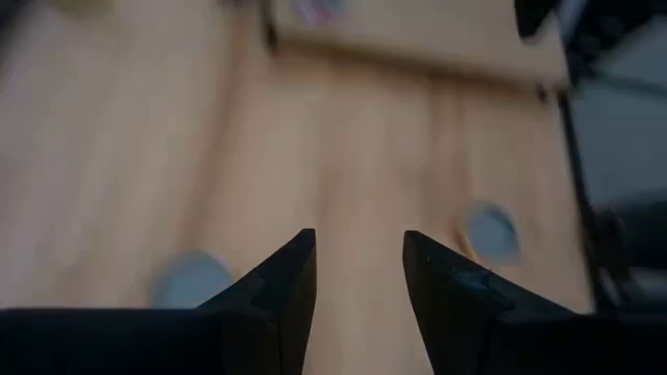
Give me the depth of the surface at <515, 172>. Close to 44.0 cm.
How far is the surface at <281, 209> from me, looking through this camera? The depth is 37.4 cm.
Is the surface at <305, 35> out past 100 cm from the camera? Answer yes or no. no
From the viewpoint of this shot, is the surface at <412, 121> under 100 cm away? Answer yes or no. yes
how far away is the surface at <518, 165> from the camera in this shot It's 44.4 cm away.
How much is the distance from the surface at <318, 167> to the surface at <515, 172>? Roughly 25.9 cm.
